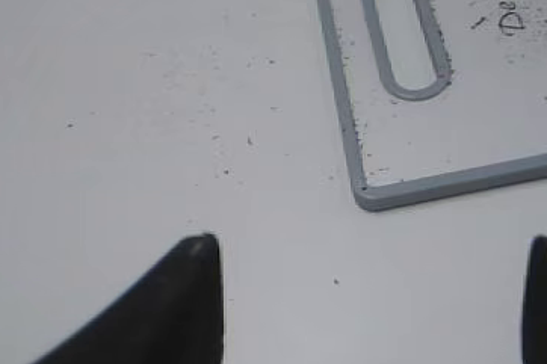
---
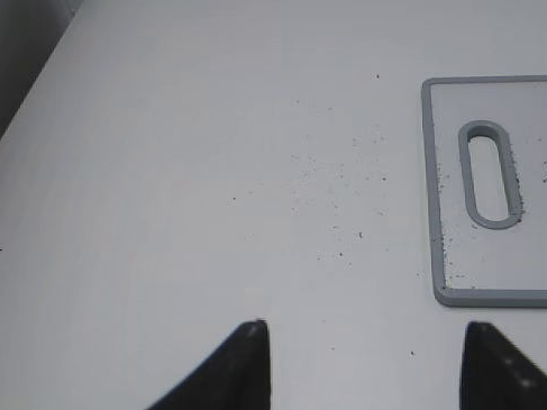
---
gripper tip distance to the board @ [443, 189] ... 31 cm
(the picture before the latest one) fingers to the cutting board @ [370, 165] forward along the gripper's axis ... 25 cm
